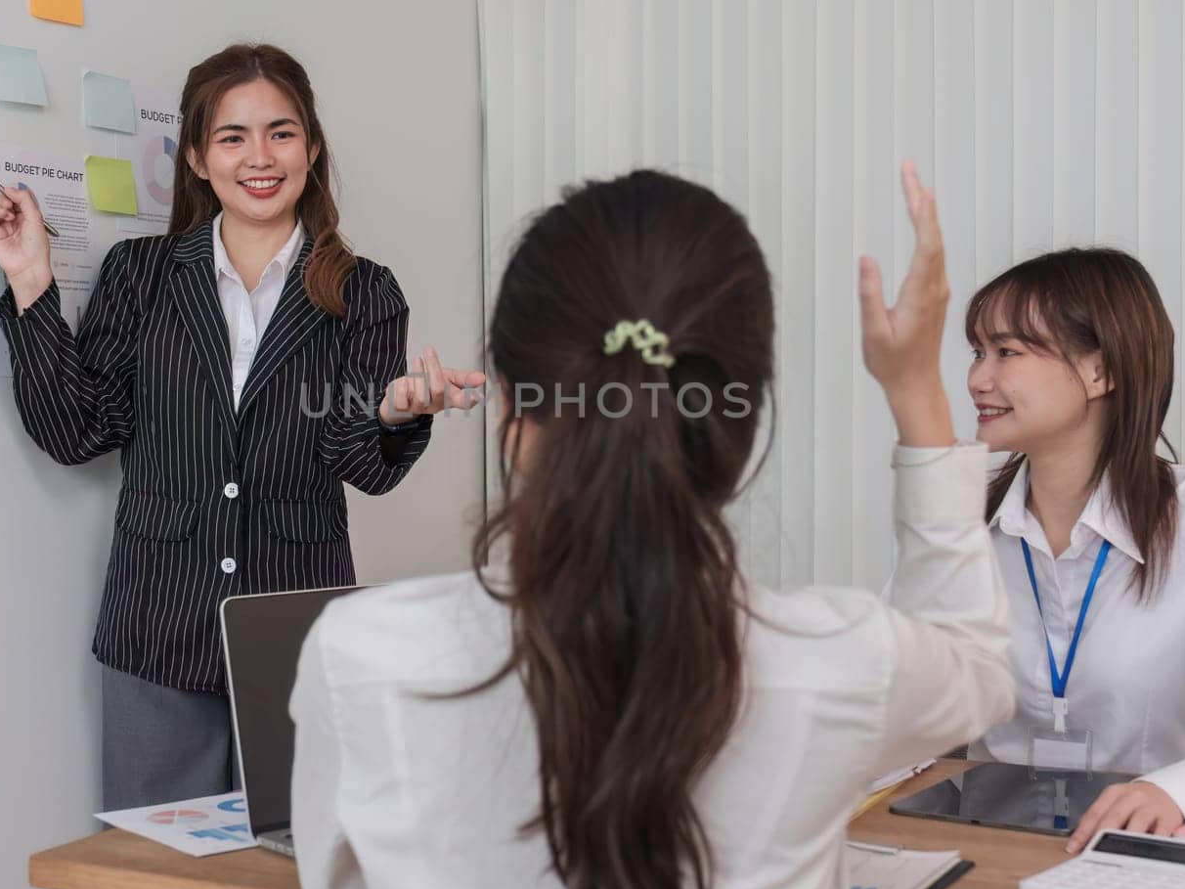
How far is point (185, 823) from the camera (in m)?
1.637
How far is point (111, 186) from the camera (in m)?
2.691
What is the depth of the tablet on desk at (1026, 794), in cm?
171.3
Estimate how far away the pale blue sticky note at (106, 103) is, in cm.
268.4
